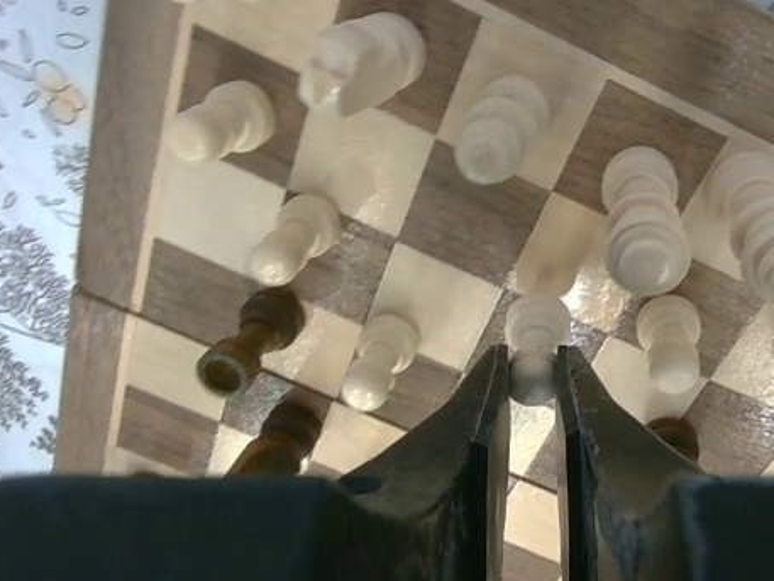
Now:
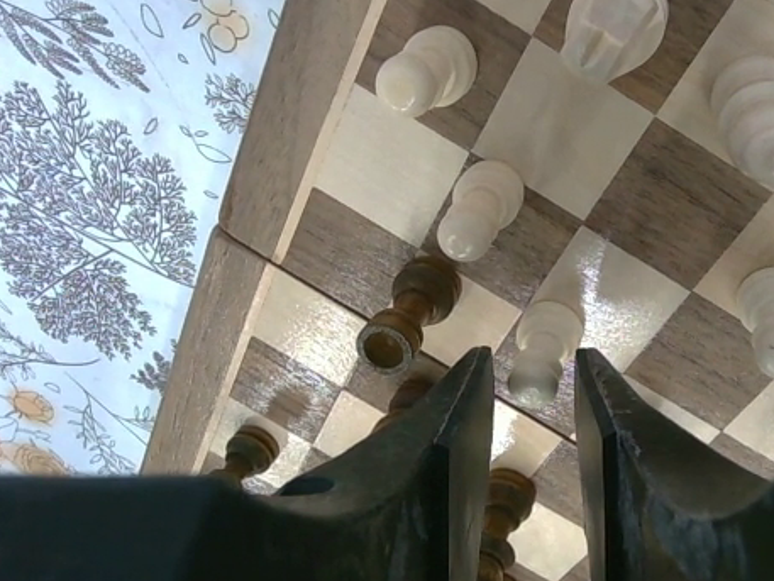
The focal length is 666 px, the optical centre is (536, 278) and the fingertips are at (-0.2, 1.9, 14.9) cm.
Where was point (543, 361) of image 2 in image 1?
[377, 368]
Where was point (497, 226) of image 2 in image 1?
[310, 251]
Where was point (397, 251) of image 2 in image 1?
[241, 286]
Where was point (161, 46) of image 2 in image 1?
[6, 125]
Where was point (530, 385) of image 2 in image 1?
[367, 390]
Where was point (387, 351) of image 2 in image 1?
[226, 377]
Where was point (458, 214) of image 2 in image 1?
[271, 245]
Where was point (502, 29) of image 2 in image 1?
[288, 78]
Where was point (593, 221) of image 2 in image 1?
[405, 236]
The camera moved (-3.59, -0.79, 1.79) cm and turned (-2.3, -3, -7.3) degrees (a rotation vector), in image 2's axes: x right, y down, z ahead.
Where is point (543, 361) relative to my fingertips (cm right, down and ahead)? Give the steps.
In image 1: (377, 368)
Lens distortion: small
Without the rotation = (377, 368) rotated by (2.3, 3, 7.3) degrees = (406, 322)
Shift in x = 406 − 543 = -137 px
Pixels from centre = 406 − 536 = -130 px
Depth = (focal length × move right − pixels from centre × move ahead) / shift = (666 × (-3.59) − (-130) × 1.79) / (-137) = (-2390.94 − (-232.7)) / (-137) = -2158.24 / (-137) = 15.8 cm
Right of the camera = (x − centre x) × depth / focal length = (543 − 536) × 15.8 / 666 = 0.2 cm
Down from the camera = (y − centre y) × depth / focal length = (361 − 278) × 15.8 / 666 = 2.0 cm
Offset = (right, down, depth) − fingertips = (0.2, 2.0, 15.8) − (-0.2, 1.9, 14.9) = (0.4, 0.1, 0.9) cm
Between the fingers? maybe
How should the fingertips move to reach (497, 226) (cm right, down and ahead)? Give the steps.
In image 1: (310, 251)
Lens distortion: small
Without the rotation = (310, 251) rotated by (2.3, 3, 7.3) degrees = (354, 199)
Shift in x = 354 − 497 = -143 px
Pixels from centre = 354 − 536 = -182 px
Depth = (focal length × move right − pixels from centre × move ahead) / shift = (666 × (-3.59) − (-182) × 1.79) / (-143) = (-2390.94 − (-325.78)) / (-143) = -2065.16 / (-143) = 14.4 cm
Right of the camera = (x − centre x) × depth / focal length = (497 − 536) × 14.4 / 666 = -0.8 cm
Down from the camera = (y − centre y) × depth / focal length = (226 − 278) × 14.4 / 666 = -1.1 cm
Offset = (right, down, depth) − fingertips = (-0.8, -1.1, 14.4) − (-0.2, 1.9, 14.9) = (-0.6, -3.0, -0.5) cm
Between the fingers? no
